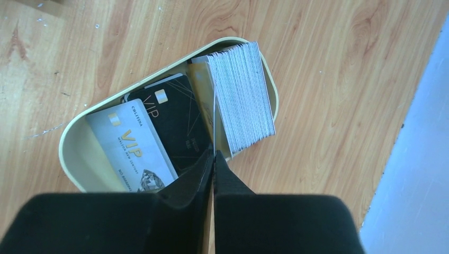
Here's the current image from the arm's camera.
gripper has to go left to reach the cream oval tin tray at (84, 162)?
yes
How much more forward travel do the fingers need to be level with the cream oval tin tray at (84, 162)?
1 inch
